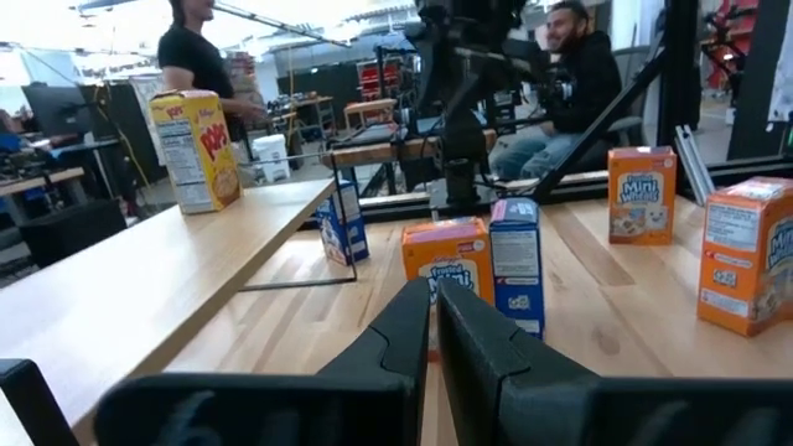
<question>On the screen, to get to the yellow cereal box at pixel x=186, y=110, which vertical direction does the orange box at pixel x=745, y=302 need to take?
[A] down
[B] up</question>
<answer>[B] up</answer>
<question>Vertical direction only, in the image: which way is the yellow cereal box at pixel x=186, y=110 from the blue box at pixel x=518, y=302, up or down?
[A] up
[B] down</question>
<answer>[A] up</answer>
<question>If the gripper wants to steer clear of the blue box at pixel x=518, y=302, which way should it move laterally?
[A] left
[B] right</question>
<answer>[A] left</answer>
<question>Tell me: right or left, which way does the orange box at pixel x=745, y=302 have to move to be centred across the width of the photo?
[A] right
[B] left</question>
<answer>[B] left</answer>
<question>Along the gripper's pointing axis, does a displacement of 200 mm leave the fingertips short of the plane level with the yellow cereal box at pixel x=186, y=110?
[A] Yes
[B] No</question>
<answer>[A] Yes</answer>
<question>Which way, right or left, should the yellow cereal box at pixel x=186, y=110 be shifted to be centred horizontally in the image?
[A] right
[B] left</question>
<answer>[A] right</answer>
